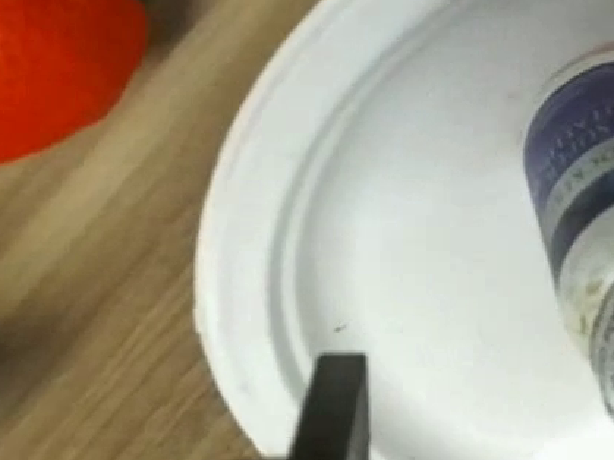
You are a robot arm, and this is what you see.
The z-distance from the camera to point (142, 352) is twenty-nine centimetres.
The camera's distance to point (192, 412) comes out to thirty centimetres.
Point (601, 239) lies at a distance from point (497, 427) of about twelve centimetres.
Taking depth into account, point (192, 412) and point (191, 19) are eleven centimetres apart.
The camera is separated from point (497, 427) by thirty centimetres.
A string stretched from point (142, 352) to point (82, 292) would measure two centimetres.
Depth comparison of point (191, 19) and point (144, 321): the farther is point (144, 321).
From the viewpoint of this photo, point (82, 292) is twenty-seven centimetres away.
